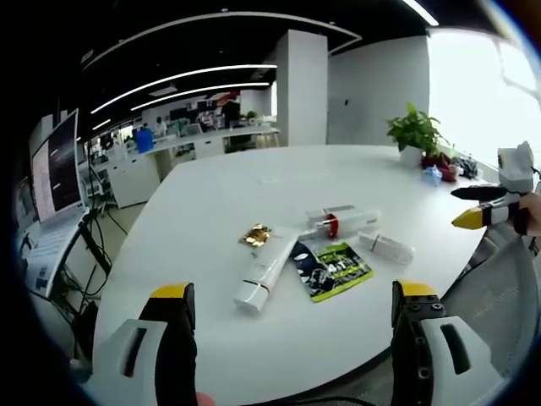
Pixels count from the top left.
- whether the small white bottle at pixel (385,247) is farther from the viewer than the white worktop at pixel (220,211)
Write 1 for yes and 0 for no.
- 0
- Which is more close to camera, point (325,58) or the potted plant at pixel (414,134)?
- the potted plant at pixel (414,134)
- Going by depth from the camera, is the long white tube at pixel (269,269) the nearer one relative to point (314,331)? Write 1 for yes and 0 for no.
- 0
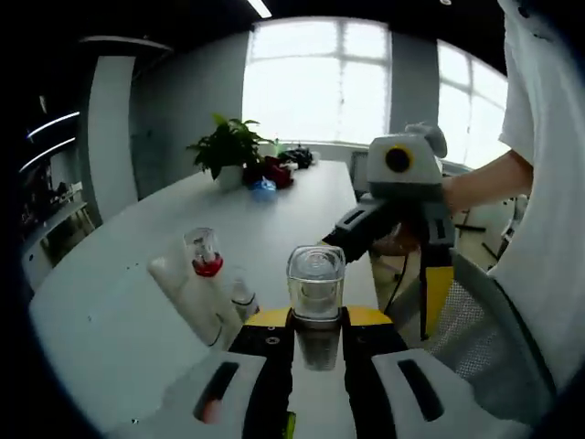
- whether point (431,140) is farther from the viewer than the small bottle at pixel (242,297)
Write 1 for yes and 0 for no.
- 0
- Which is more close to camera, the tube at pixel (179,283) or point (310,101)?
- the tube at pixel (179,283)
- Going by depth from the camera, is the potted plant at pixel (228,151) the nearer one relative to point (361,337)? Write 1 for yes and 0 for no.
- 0
